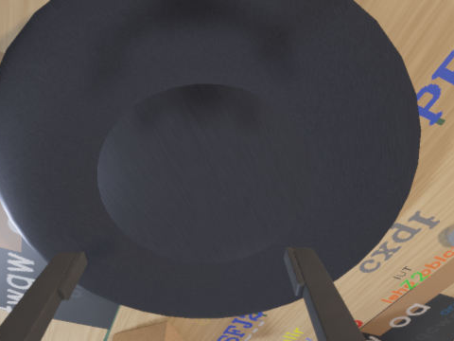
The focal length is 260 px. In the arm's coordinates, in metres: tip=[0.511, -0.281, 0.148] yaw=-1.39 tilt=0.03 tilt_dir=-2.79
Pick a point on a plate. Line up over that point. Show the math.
Plate: pixel (201, 145)
Where the gripper would land: (193, 167)
Error right in the image ≈ 0.005 m
Error up in the image ≈ 0.013 m
Image right, in the arm's axes = (cos(yaw), sin(yaw)) = (cos(-1.39), sin(-1.39)) = (0.180, -0.984)
Image up, in the arm's axes = (-sin(yaw), cos(yaw)) = (0.984, 0.180)
Move = error right × image right + error up × image up = 0.005 × (0.180, -0.984) + 0.013 × (0.984, 0.180) = (0.014, -0.003) m
Goal = tip + move = (0.511, -0.281) + (0.014, -0.003) = (0.525, -0.284) m
Distance to move = √(0.014² + (-0.003)²) = 0.014 m
Lined up already (within 0.02 m)? 0.014 < 0.02, so yes
